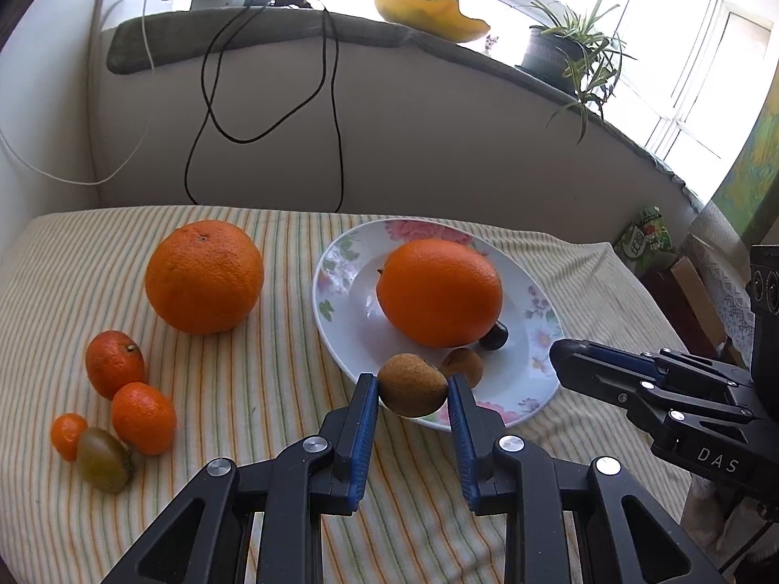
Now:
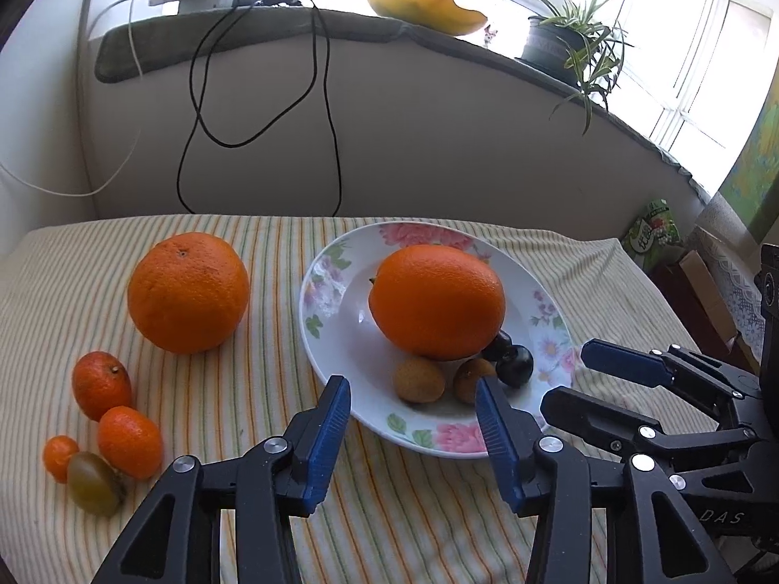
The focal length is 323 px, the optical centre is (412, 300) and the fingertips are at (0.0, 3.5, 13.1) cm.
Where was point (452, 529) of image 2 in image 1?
[453, 504]
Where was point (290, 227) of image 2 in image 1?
[299, 220]
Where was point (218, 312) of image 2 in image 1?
[237, 294]
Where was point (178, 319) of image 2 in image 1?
[197, 300]
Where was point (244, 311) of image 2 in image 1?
[258, 295]
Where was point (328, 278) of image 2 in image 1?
[338, 267]
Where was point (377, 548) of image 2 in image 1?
[382, 520]
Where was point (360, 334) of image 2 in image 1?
[368, 320]
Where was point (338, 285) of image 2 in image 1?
[348, 275]
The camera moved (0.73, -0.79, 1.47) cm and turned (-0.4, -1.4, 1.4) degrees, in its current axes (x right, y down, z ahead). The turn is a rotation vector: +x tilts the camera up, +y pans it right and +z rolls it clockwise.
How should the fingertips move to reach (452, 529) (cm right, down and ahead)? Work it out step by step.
Same point in image 1: (453, 504)
Lens distortion: too large to triangulate
Estimated depth ≈ 12.6 cm
Right of the camera ≈ 1.9 cm
Down from the camera ≈ 11.1 cm
Offset = (right, down, depth) - fingertips = (1.9, 11.1, 12.6) - (0.0, 3.5, 13.1) = (1.9, 7.6, -0.5) cm
Between the fingers? no
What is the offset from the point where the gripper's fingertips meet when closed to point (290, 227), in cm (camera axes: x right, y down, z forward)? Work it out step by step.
Same point in image 1: (299, 220)
Lens distortion: small
Without the rotation = (299, 220) rotated by (0.4, 1.4, -1.4) degrees = (306, 221)
Disparity in x = 306 - 290 = 16 px
Pixels from centre = 306 - 412 = -106 px
Depth = (focal length * move right - pixels from centre * move ahead) / disparity = (323 * 0.73 - (-106) * 1.47) / 16 = (235.79 - (-155.82)) / 16 = 391.61 / 16 = 24.5 cm
Right of the camera ≈ -10.0 cm
Down from the camera ≈ -5.9 cm
Offset = (right, down, depth) - fingertips = (-10.0, -5.9, 24.5) - (0.0, 3.5, 13.1) = (-10.0, -9.4, 11.4) cm
Between the fingers? no
